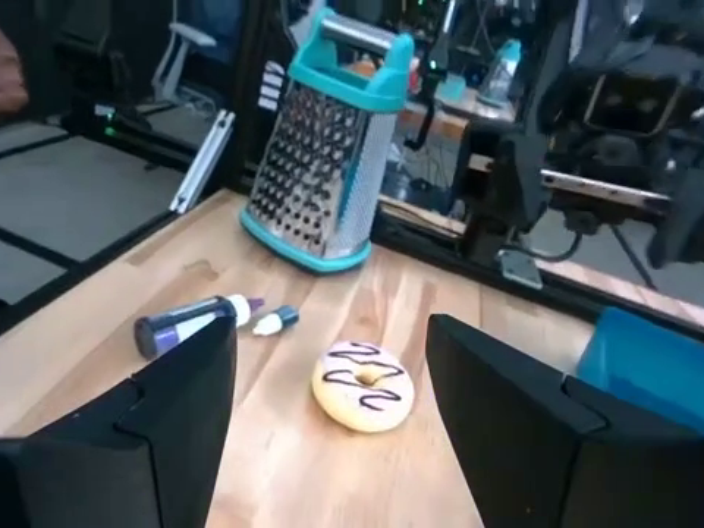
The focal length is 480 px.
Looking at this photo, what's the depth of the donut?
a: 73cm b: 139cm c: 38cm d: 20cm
c: 38cm
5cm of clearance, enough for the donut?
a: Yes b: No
b: No
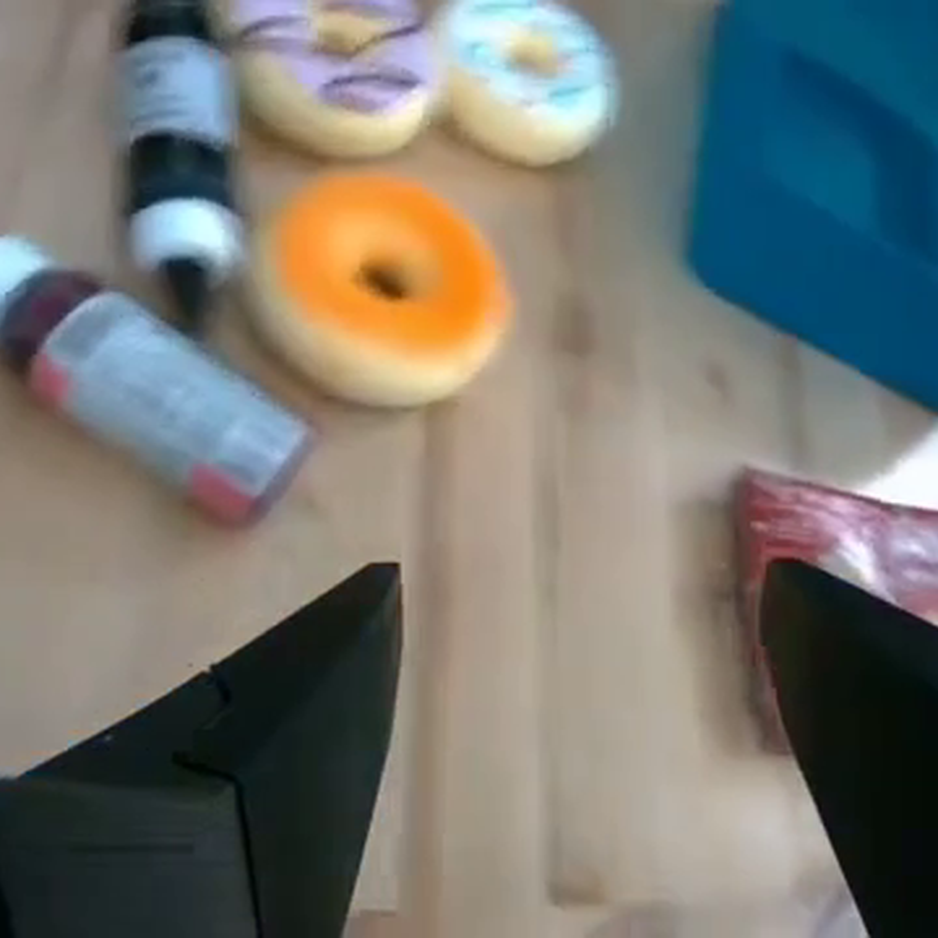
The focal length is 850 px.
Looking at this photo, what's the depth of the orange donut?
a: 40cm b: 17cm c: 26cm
c: 26cm
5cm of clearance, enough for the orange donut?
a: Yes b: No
b: No
